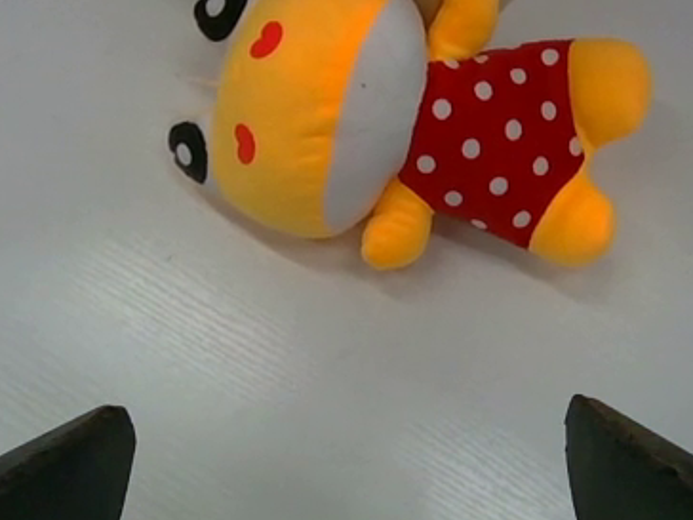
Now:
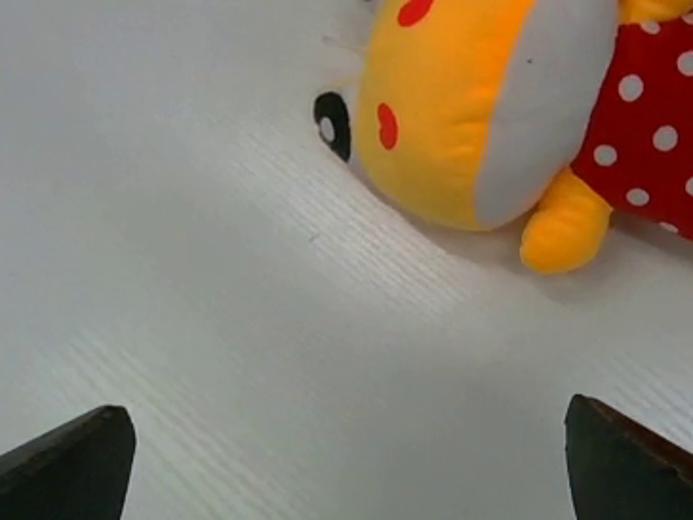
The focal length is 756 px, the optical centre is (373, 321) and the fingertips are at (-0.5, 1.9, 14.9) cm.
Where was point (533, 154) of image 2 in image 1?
[369, 162]
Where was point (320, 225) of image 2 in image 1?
[177, 244]
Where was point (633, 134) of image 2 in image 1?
[446, 145]
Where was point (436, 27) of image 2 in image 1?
[285, 58]
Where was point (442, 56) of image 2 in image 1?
[292, 81]
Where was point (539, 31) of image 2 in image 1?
[369, 62]
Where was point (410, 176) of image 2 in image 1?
[266, 187]
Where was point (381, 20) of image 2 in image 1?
[234, 55]
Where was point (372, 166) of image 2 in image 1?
[228, 183]
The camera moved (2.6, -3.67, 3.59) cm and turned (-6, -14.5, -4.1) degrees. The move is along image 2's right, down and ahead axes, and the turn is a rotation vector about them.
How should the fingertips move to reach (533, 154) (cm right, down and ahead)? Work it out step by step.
Match in image 1: (369, 162)
Lens distortion: small
With the camera's turn undone = (369, 162) rotated by (6, 14.5, 4.1) degrees = (582, 77)
Shift in y = 77 − 154 = -77 px
Pixels from centre = 77 − 321 = -244 px
Depth = (focal length × move down − pixels from centre × move ahead) ÷ shift = (756 × (-3.67) − (-244) × 3.59) ÷ (-77) = (-2774.52 − (-875.96)) ÷ (-77) = -1898.56 ÷ (-77) = 24.7 cm
Right of the camera = (x − centre x) × depth ÷ focal length = (533 − 373) × 24.7 ÷ 756 = 5.2 cm
Down from the camera = (y − centre y) × depth ÷ focal length = (154 − 321) × 24.7 ÷ 756 = -5.5 cm
Offset = (right, down, depth) − fingertips = (5.2, -5.5, 24.7) − (-0.5, 1.9, 14.9) = (5.7, -7.4, 9.8) cm
Is that point where the fingertips would close? no
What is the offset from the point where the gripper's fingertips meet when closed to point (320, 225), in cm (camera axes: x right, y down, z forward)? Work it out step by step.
Match in image 1: (177, 244)
Lens distortion: small
With the camera's turn undone = (177, 244) rotated by (6, 14.5, 4.1) degrees = (380, 159)
Shift in y = 159 − 225 = -66 px
Pixels from centre = 159 − 321 = -162 px
Depth = (focal length × move down − pixels from centre × move ahead) ÷ shift = (756 × (-3.67) − (-162) × 3.59) ÷ (-66) = (-2774.52 − (-581.58)) ÷ (-66) = -2192.94 ÷ (-66) = 33.2 cm
Right of the camera = (x − centre x) × depth ÷ focal length = (320 − 373) × 33.2 ÷ 756 = -2.3 cm
Down from the camera = (y − centre y) × depth ÷ focal length = (225 − 321) × 33.2 ÷ 756 = -4.2 cm
Offset = (right, down, depth) − fingertips = (-2.3, -4.2, 33.2) − (-0.5, 1.9, 14.9) = (-1.8, -6.1, 18.3) cm
Is that point where the fingertips would close? no
